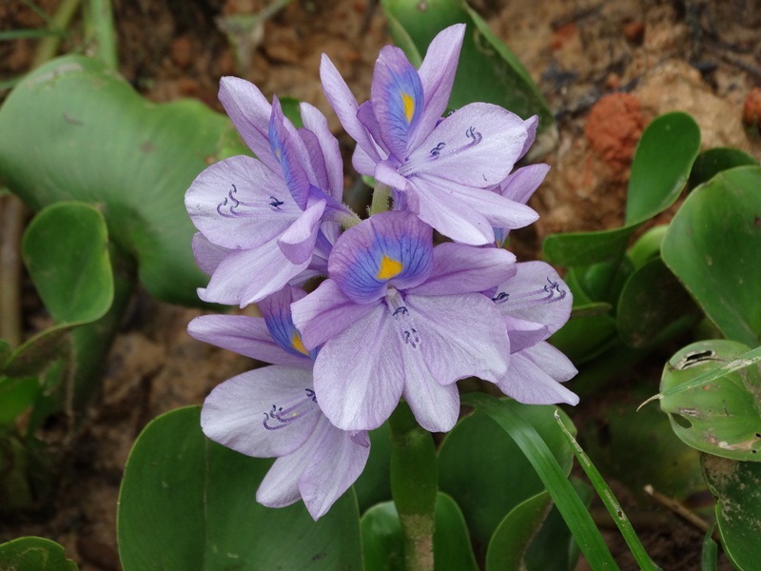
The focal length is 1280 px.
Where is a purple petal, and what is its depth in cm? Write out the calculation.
Location: (438, 77)
Edges: (416, 147), (452, 26)
Size in pixels = sqrt((452 - 416)^2 + (147 - 26)^2) = 126 px
Actual size ≈ 2.9 cm
Depth = focal length * actual size / size in pixels = 1280 * 2.9 / 126 = 29.5 cm
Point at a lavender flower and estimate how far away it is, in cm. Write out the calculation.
Location: (279, 410)
Edges: (231, 315), (326, 511)
Size in pixels = sqrt((326 - 231)^2 + (511 - 315)^2) = 218 px
Actual size ≈ 5.4 cm
Depth = focal length * actual size / size in pixels = 1280 * 5.4 / 218 = 31.7 cm
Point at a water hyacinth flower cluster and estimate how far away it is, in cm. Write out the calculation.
Location: (368, 272)
Edges: (284, 504), (459, 25)
Size in pixels = sqrt((459 - 284)^2 + (504 - 25)^2) = 510 px
Actual size ≈ 11.7 cm
Depth = focal length * actual size / size in pixels = 1280 * 11.7 / 510 = 29.4 cm
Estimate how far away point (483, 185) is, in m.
0.289
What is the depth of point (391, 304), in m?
0.292
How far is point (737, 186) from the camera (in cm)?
38.4
